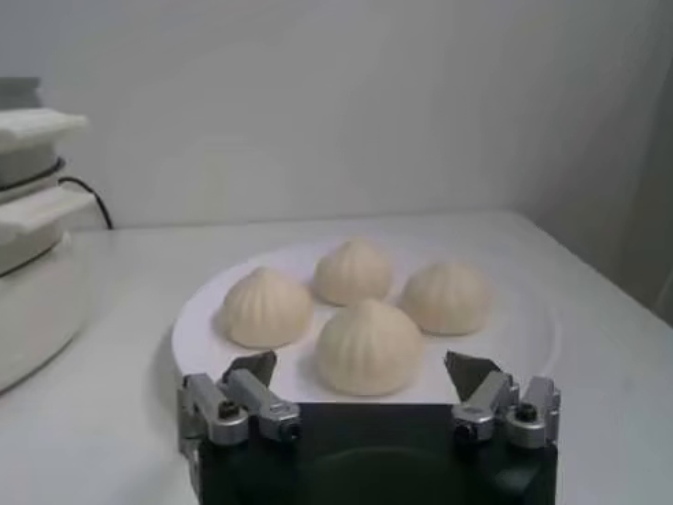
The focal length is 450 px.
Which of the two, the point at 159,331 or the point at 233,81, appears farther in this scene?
the point at 233,81

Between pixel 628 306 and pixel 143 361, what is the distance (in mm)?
470

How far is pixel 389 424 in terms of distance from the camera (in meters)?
0.150

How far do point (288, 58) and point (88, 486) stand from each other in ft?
1.734

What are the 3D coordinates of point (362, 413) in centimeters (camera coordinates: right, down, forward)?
(0.9, 5.6, 15.6)

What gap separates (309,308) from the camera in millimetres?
389

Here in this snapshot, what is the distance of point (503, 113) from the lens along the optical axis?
0.632 metres

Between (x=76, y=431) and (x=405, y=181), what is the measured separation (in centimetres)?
51.1

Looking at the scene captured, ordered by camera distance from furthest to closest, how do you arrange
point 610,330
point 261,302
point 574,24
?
point 574,24 → point 610,330 → point 261,302

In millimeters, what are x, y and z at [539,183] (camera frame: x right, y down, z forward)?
(306, -104, 671)

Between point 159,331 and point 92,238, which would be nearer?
point 159,331

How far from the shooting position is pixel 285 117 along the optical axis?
2.075 feet

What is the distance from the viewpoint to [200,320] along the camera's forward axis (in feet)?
1.334

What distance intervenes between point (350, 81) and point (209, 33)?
19.6 centimetres

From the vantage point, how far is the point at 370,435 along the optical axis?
0.144 metres

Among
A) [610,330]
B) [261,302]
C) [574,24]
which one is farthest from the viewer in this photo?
[574,24]

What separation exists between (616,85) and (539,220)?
0.211 metres

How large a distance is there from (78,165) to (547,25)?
26.93 inches

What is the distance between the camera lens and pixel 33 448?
29.5 centimetres

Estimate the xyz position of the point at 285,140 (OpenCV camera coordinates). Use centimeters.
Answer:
(-7.3, -16.0, 64.5)

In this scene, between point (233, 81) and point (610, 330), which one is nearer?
point (610, 330)

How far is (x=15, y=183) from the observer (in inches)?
12.46

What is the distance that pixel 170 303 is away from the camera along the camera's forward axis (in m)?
0.473
